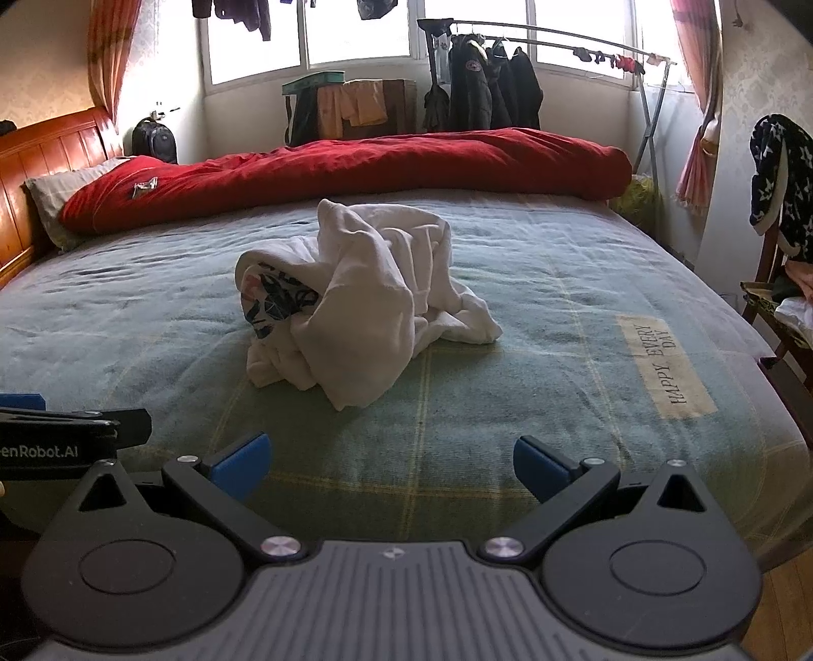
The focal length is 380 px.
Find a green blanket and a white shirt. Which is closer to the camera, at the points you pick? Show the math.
Green blanket: pixel (508, 407), depth ≈ 28.7 cm
White shirt: pixel (356, 300), depth ≈ 23.2 cm
Comparison: 23.2 < 28.7
Closer: white shirt
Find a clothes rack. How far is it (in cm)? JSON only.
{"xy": [488, 92], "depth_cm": 133.6}
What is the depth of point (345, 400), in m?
0.284
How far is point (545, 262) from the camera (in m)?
0.496
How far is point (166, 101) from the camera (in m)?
1.683
